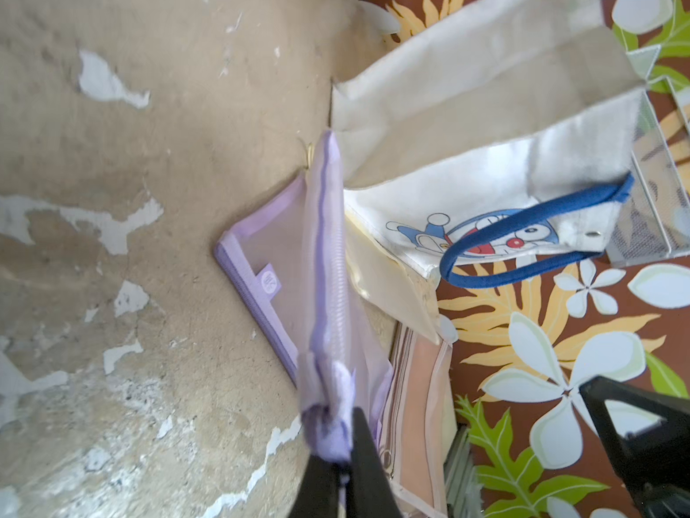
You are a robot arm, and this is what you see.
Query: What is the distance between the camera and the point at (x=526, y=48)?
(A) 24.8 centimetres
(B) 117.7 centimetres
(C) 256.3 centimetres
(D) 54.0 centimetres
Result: A
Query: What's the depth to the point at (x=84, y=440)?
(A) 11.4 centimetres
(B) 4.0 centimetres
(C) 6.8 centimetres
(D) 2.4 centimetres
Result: A
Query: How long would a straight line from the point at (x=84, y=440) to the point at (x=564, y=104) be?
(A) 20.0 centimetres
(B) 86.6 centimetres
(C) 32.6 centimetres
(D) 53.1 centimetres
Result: C
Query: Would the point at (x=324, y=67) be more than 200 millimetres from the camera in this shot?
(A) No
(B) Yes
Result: B
